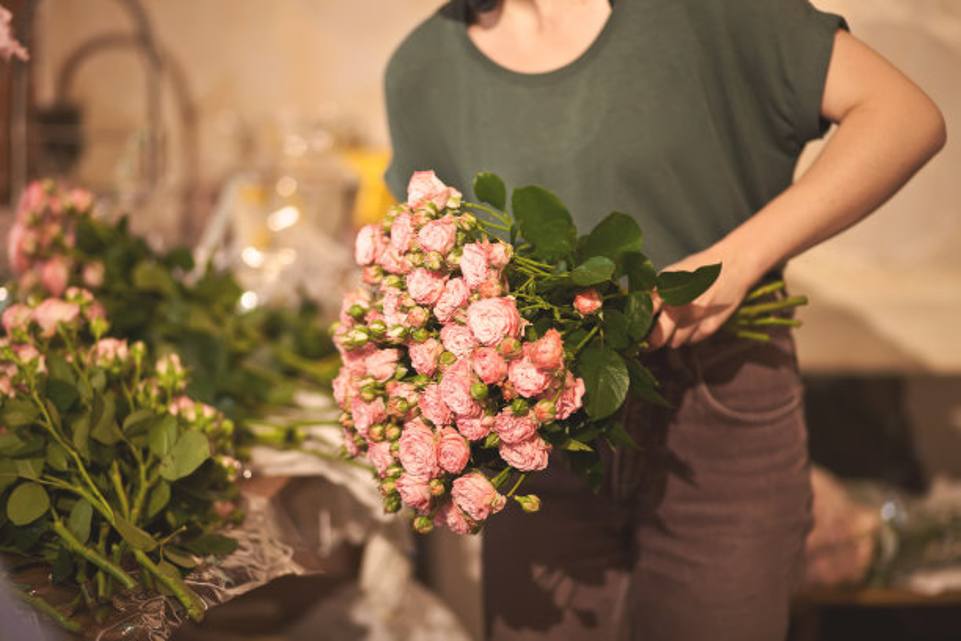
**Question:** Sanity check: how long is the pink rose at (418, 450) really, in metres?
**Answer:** 0.049

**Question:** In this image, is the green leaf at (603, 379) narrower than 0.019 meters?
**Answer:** No

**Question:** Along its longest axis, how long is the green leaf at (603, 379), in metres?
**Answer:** 0.059

